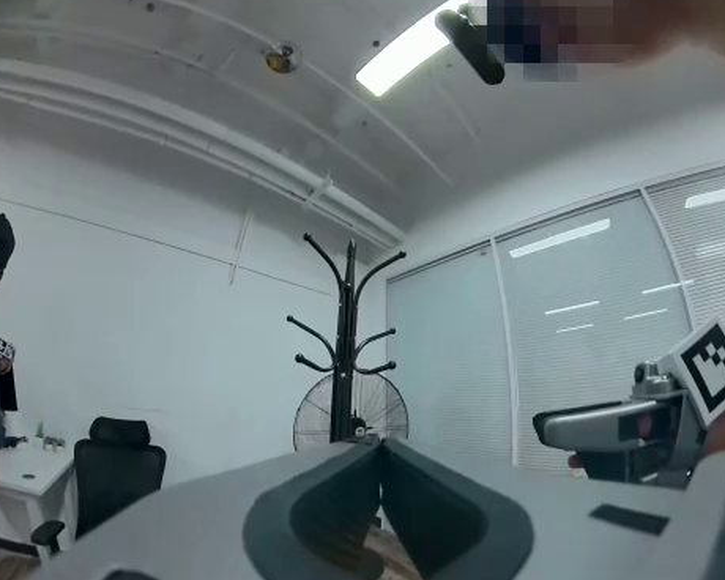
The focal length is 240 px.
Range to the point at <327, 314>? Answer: 212.8 centimeters.
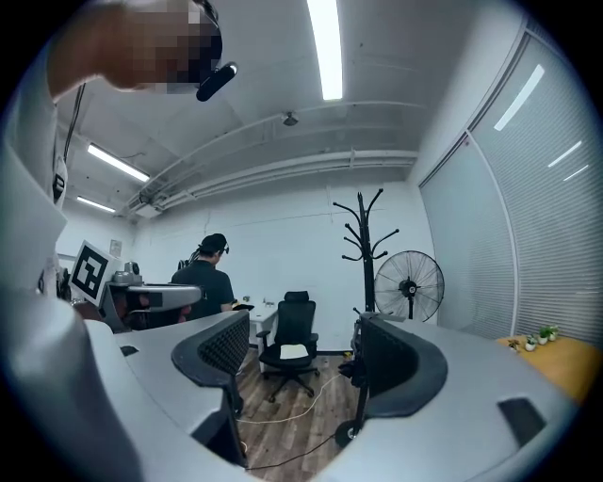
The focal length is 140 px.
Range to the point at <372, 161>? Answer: 171.9 centimeters.
